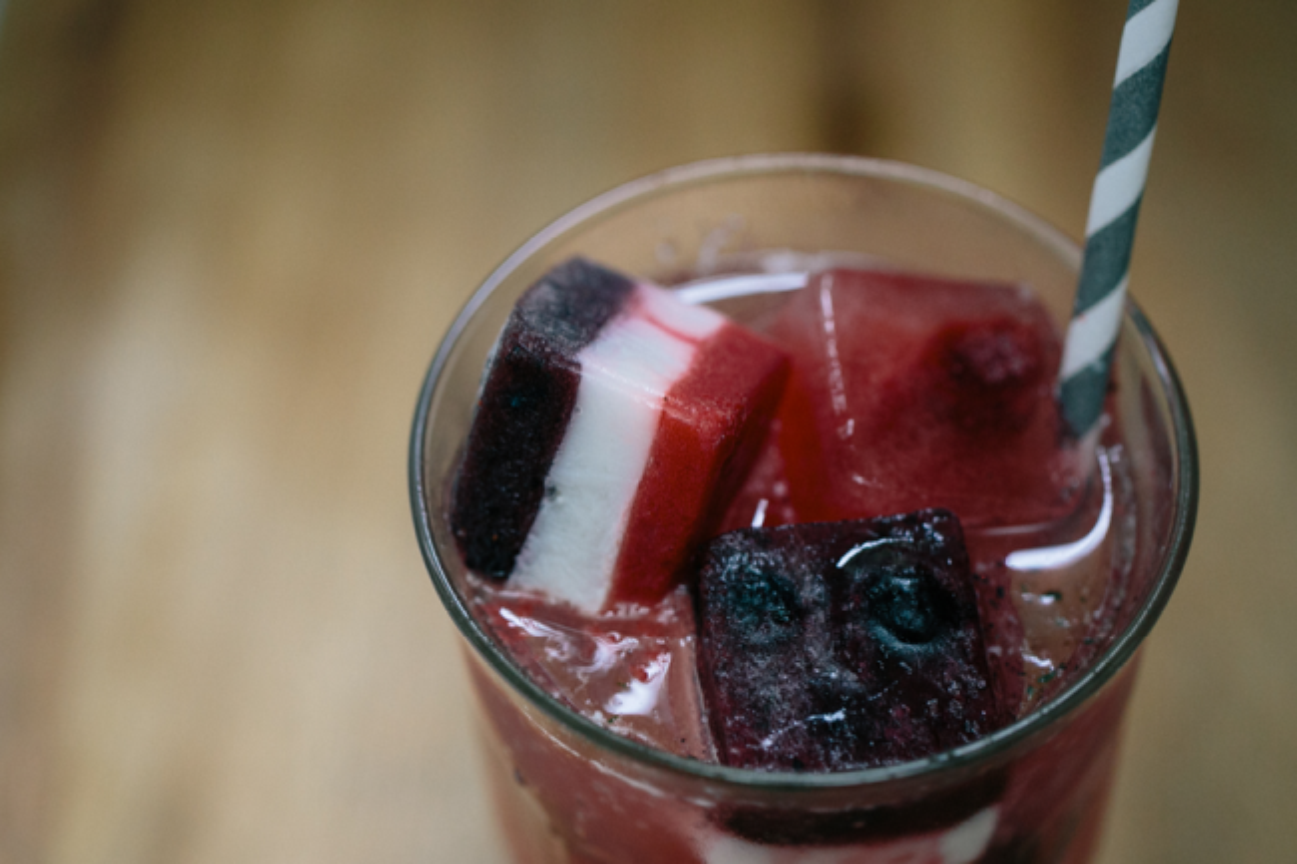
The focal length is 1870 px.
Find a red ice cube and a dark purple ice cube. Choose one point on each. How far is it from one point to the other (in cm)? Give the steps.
Red ice cube: pixel (916, 402), depth ~ 21.9 cm
Dark purple ice cube: pixel (843, 643), depth ~ 19.2 cm
Gap in the image plane ~ 2.8 cm
Depth gap = 21.9 - 19.2 = 2.7 cm
Total distance = sqrt(gap in the image plane**2 + depth gap**2) = sqrt(2.8**2 + 2.7**2) = 3.9 cm
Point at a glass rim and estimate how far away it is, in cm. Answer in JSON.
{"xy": [847, 777], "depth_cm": 17.8}
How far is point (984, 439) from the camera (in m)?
0.22
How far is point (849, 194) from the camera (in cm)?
24.4
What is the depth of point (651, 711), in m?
0.20
